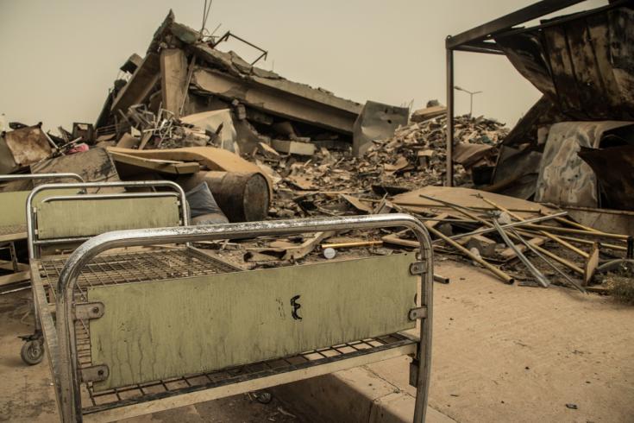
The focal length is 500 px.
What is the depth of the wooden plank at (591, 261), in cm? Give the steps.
Edge pixels: (598, 245), (583, 283)
Real size ≈ 35.3 cm
Apparent size = √((598 − 583)² + (283 − 245)²) = 41 px
Depth = focal length × real size ÷ apparent size = 500 × 35.3 ÷ 41 = 430.5 cm
